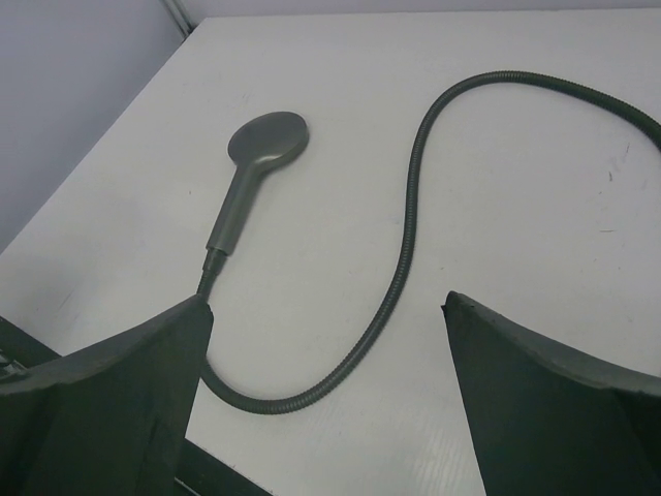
Which has the lower depth value, the surface at x=208, y=66 or the surface at x=427, y=154? Answer: The surface at x=427, y=154.
Range to the surface at x=571, y=239? Answer: 41.2 centimeters.
what is distance between the surface at x=427, y=154 and the surface at x=321, y=441 Answer: 35.2 centimeters.
